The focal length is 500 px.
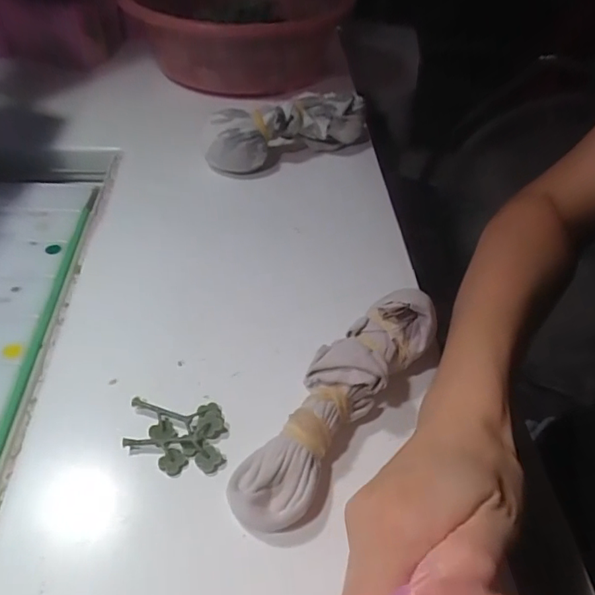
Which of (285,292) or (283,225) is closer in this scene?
(283,225)

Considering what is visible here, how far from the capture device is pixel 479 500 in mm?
188

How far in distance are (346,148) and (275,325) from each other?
27.0 centimetres

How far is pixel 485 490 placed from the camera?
0.192 meters

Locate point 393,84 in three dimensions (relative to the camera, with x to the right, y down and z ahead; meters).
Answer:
(0.146, -0.322, 0.760)

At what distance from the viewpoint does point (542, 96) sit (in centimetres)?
96.5

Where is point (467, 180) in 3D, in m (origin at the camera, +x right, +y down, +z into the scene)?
(0.346, -0.237, 1.020)

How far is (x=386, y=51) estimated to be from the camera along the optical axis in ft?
2.485

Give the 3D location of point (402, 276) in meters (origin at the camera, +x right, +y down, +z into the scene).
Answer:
(0.145, -0.029, 0.693)

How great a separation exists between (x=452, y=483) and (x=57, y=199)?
1.244ft

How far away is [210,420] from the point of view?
28.9 cm

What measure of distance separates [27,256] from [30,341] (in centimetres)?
8.5

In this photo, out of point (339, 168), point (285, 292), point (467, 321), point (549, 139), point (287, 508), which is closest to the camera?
point (287, 508)

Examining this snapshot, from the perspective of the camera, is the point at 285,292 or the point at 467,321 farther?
the point at 285,292

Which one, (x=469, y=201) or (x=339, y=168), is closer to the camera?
(x=339, y=168)

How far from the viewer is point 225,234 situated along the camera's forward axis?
0.543m

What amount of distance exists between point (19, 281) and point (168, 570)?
52.3 cm

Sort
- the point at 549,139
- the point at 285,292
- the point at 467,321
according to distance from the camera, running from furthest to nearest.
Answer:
the point at 549,139 → the point at 285,292 → the point at 467,321

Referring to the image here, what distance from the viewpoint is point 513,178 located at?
1025 mm

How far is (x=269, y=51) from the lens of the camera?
50.7 centimetres

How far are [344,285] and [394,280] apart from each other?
0.261 ft

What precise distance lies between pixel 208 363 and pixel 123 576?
1.010 ft

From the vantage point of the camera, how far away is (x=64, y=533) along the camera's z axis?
0.660 metres
